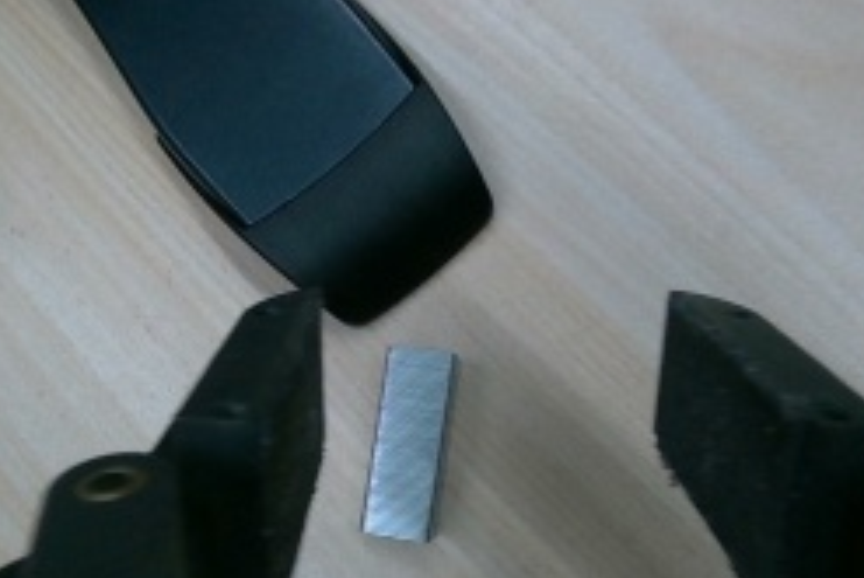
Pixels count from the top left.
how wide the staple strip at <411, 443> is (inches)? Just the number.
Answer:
0.5
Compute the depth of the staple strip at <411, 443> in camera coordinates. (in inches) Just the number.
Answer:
5.4
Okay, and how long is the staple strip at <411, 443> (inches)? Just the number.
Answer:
1.3
